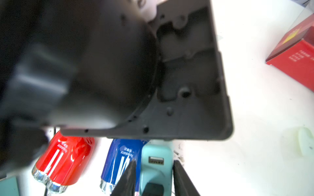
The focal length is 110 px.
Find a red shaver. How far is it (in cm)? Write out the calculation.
Pixel: (64, 159)
Endpoints: (48, 149), (82, 172)
Size in pixels = sqrt((82 - 48)^2 + (172 - 149)^2) = 41 px
True size ≈ 5.0 cm
Distance from the camera = focal length * true size / size in pixels = 110 * 5.0 / 41 = 13.4 cm
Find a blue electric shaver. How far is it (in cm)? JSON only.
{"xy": [121, 157], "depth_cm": 12.8}
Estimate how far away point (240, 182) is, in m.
0.143
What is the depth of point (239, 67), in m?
0.168
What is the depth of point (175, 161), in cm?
8.9
